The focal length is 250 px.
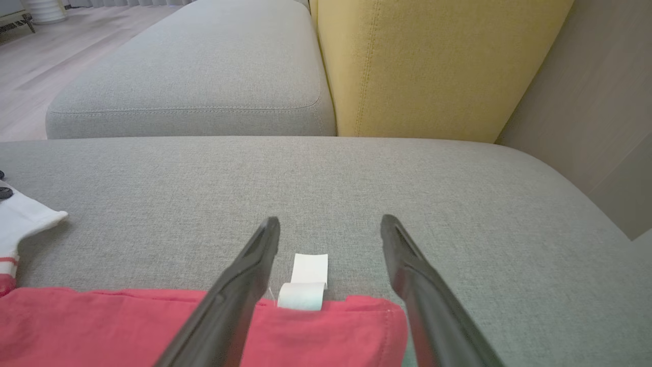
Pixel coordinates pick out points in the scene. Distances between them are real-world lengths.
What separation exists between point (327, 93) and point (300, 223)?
0.413 m

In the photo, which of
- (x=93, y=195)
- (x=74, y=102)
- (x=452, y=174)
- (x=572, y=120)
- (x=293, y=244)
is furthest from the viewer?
(x=74, y=102)

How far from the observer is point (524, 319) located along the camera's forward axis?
6.81 inches

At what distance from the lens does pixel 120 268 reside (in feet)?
0.573

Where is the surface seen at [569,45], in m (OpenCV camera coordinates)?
(0.364, -0.237, 0.353)

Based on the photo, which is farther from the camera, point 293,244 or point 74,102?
point 74,102

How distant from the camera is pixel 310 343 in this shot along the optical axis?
0.453 ft

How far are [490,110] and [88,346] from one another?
1.842 ft

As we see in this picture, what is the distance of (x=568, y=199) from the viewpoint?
0.287m

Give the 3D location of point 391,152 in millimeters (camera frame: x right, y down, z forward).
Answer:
(84, -65, 319)

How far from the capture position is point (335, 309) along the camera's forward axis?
0.490ft

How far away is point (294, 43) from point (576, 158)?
26.50 inches

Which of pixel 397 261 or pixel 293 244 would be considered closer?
pixel 397 261

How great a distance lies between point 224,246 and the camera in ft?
0.633

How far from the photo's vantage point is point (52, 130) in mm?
434

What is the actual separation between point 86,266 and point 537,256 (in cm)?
35.9

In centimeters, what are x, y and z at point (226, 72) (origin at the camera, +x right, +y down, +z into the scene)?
(-19.9, -26.2, 49.5)

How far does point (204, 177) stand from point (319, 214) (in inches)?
4.97

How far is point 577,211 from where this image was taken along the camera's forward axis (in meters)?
0.271

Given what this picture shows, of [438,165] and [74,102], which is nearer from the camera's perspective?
[438,165]

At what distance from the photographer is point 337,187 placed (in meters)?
0.252

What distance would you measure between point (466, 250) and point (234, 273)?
0.199m

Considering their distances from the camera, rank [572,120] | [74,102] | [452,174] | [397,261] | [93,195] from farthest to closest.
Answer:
[74,102] → [572,120] → [452,174] → [93,195] → [397,261]
